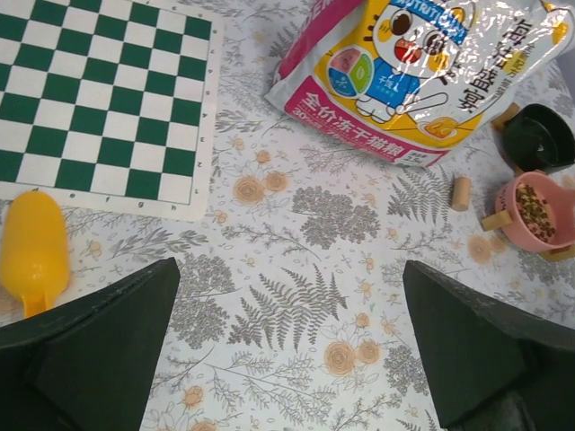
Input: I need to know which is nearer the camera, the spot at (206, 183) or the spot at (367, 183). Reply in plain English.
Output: The spot at (206, 183), it seems.
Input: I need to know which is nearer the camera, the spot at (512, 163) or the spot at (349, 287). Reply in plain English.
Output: The spot at (349, 287), it seems.
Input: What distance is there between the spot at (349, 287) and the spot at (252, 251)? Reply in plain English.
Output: Around 13.5 centimetres.
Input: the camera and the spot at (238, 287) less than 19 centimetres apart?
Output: nope
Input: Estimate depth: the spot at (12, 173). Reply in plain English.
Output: It's about 42.4 centimetres away.
